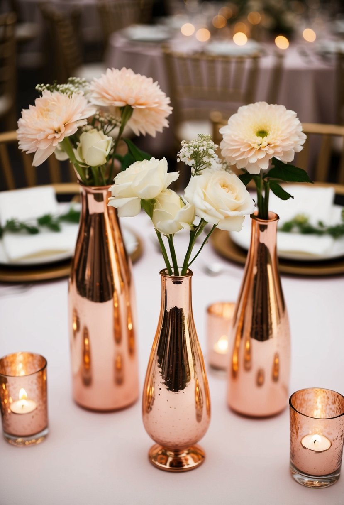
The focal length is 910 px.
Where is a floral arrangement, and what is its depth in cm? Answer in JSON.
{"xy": [93, 123], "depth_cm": 106.9}
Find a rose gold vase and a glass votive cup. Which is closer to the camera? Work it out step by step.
Rose gold vase: at (102, 310), depth: about 108.7 cm
Glass votive cup: at (219, 333), depth: about 121.6 cm
Comparison: 108.7 < 121.6
Answer: rose gold vase
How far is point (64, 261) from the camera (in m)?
1.477
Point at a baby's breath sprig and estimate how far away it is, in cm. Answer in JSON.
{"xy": [66, 86], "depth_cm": 105.5}
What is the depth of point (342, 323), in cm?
133.3
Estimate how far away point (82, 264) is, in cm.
109.1
